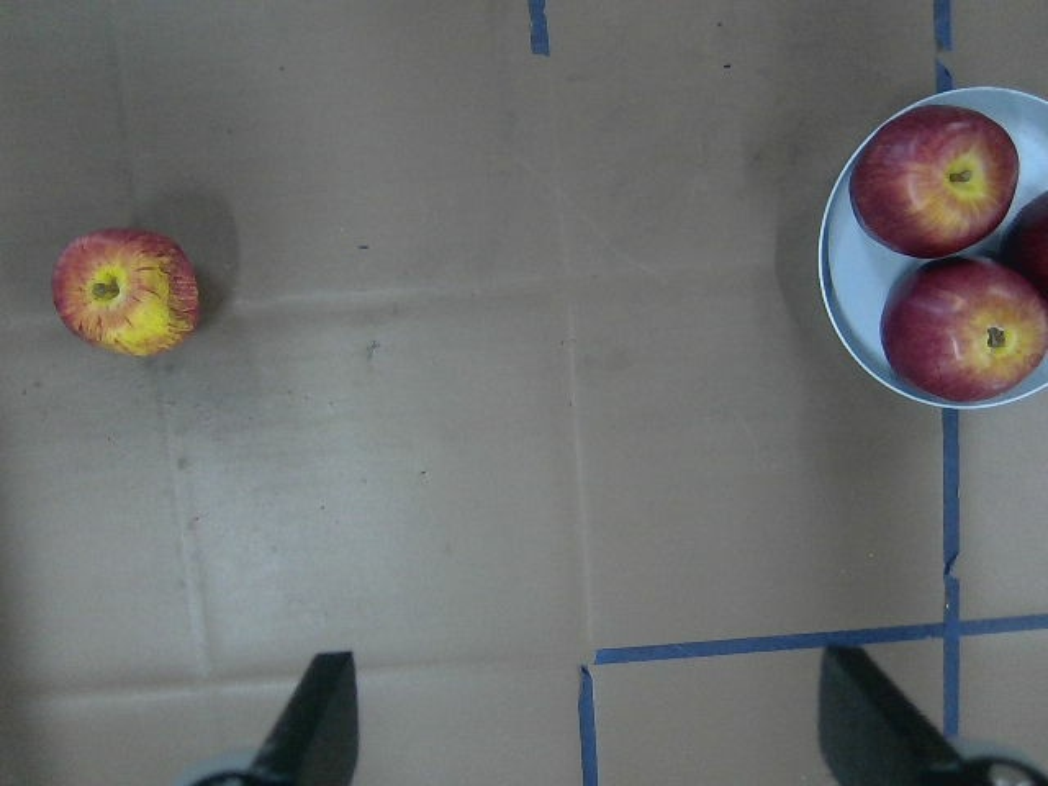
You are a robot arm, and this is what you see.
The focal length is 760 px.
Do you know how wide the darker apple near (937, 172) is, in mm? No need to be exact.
78 mm
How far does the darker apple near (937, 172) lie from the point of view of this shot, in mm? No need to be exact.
381 mm
